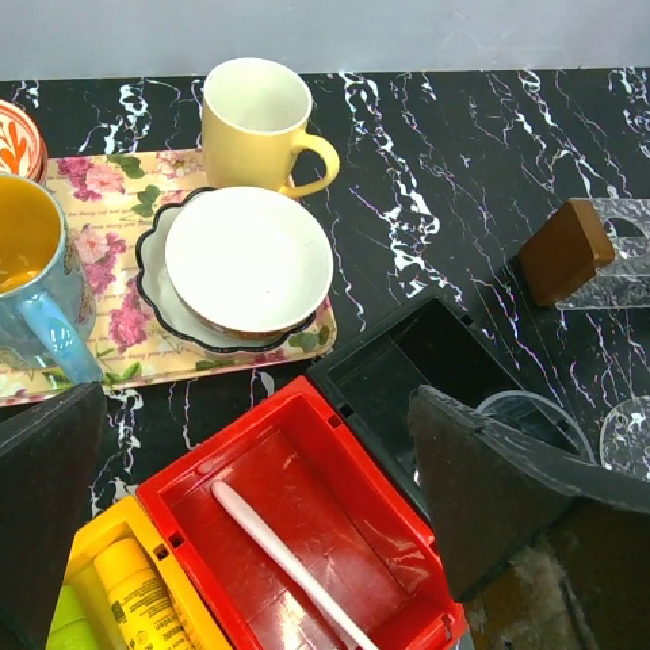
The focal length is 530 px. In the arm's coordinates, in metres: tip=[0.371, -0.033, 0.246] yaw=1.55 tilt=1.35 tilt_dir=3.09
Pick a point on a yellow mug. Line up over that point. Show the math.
Yellow mug: pixel (256, 109)
Spot straight below the gripper: (214, 519)
Gap right in the image ≈ 0.016 m
Gap up in the image ≈ 0.297 m
Image right, in the arm's axes = (cos(yaw), sin(yaw)) = (cos(1.55), sin(1.55)) = (0.021, 1.000)
Image up, in the arm's axes = (-sin(yaw), cos(yaw)) = (-1.000, 0.021)
Move = gap right * image right + gap up * image up = 0.016 * (0.021, 1.000) + 0.297 * (-1.000, 0.021) = (-0.297, 0.022) m
Goal = tip + move = (0.371, -0.033) + (-0.297, 0.022) = (0.074, -0.011) m
Length of the move = sqrt((-0.297)^2 + 0.022^2) = 0.298 m
Lined up already (within 0.02 m)? 0.298 >= 0.02, so no
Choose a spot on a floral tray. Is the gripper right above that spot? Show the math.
Floral tray: pixel (110, 195)
Spot straight below the gripper: (214, 519)
Gap right in the image ≈ -0.101 m
Gap up in the image ≈ 0.262 m
Image right, in the arm's axes = (cos(yaw), sin(yaw)) = (cos(1.55), sin(1.55)) = (0.021, 1.000)
Image up, in the arm's axes = (-sin(yaw), cos(yaw)) = (-1.000, 0.021)
Move = gap right * image right + gap up * image up = -0.101 * (0.021, 1.000) + 0.262 * (-1.000, 0.021) = (-0.264, -0.095) m
Goal = tip + move = (0.371, -0.033) + (-0.264, -0.095) = (0.107, -0.128) m
Length of the move = sqrt((-0.264)^2 + (-0.095)^2) = 0.281 m
Lined up (within 0.02 m)? 0.281 >= 0.02, so no
